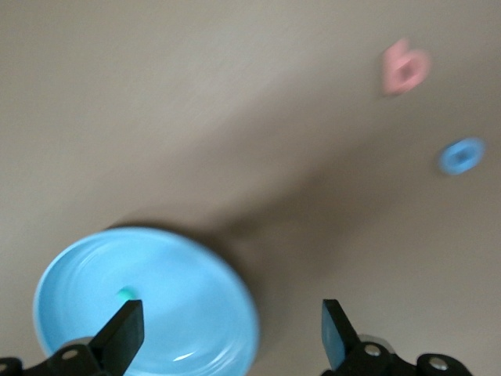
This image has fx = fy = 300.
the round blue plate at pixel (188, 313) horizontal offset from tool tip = Left: 4.9cm
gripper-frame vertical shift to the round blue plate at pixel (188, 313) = Down: 6.0cm
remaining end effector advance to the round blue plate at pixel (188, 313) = 10.8cm
